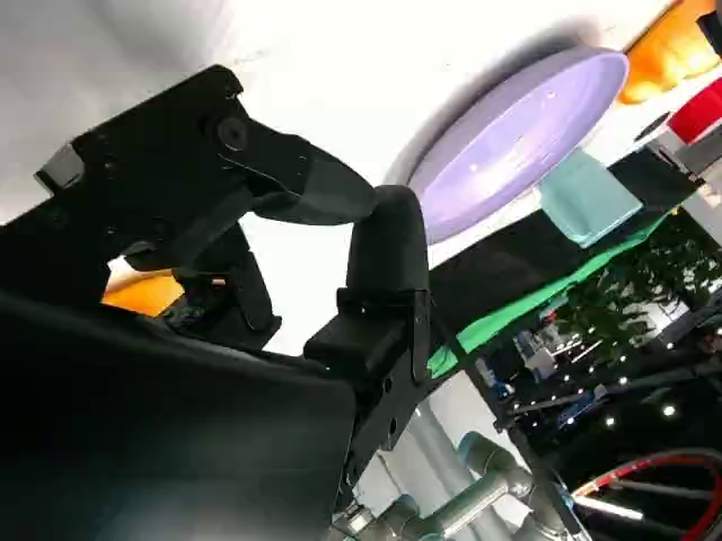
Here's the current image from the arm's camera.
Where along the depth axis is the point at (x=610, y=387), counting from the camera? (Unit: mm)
I'd say 4354 millimetres.
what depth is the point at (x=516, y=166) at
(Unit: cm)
Its depth is about 40.0 centimetres.
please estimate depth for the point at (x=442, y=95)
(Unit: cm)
Around 24.9 centimetres.
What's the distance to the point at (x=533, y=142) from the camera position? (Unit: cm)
I'd say 37.4 centimetres.
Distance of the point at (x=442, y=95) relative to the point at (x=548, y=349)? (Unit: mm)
Approximately 4503 millimetres.
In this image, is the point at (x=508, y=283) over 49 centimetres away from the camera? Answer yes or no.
yes
